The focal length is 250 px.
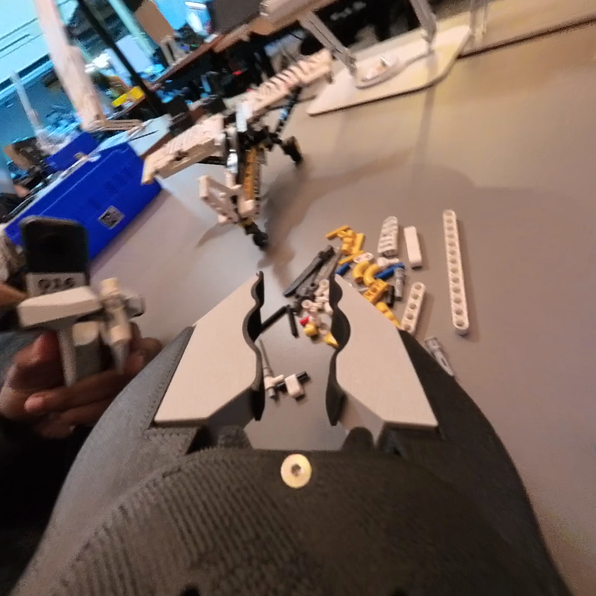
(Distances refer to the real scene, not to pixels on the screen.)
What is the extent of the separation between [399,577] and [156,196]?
681 millimetres

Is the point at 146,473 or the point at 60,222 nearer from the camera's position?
the point at 146,473

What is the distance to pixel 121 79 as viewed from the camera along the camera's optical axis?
3.518m

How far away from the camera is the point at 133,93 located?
3.356m

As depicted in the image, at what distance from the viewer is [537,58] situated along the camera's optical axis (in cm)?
26.7

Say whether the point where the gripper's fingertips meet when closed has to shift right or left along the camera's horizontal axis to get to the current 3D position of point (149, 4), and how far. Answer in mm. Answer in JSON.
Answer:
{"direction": "left", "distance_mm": 1156}

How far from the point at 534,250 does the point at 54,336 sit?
12.27 inches

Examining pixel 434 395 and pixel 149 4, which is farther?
pixel 149 4

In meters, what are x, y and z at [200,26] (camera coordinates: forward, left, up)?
(4.335, 1.687, 4.707)

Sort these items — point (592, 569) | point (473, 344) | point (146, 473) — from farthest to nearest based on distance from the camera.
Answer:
point (473, 344), point (592, 569), point (146, 473)

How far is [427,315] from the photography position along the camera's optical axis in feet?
0.546

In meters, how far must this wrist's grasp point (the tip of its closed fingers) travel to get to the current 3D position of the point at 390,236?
0.101

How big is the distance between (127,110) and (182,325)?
440.6 centimetres

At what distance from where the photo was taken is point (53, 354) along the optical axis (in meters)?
0.158

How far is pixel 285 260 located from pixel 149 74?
18.783ft

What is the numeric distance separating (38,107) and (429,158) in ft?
21.500

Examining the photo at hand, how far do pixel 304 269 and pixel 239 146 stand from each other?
0.161m

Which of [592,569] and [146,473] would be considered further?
[592,569]

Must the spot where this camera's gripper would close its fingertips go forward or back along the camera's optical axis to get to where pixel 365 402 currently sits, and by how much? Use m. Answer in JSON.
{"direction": "back", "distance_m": 0.086}

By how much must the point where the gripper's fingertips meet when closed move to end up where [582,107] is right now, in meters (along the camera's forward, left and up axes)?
(0.054, -0.235, 0.143)

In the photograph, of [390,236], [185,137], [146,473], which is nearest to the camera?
[146,473]

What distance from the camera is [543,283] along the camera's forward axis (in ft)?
0.487

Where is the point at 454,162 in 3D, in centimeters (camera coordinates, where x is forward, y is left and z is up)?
(23.4, -14.7, 12.7)

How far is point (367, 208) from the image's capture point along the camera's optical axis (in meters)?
0.250

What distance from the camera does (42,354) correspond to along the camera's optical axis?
0.500 ft

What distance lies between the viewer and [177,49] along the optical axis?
7.222 ft

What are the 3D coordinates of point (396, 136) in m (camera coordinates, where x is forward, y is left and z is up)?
(0.299, -0.118, 0.194)
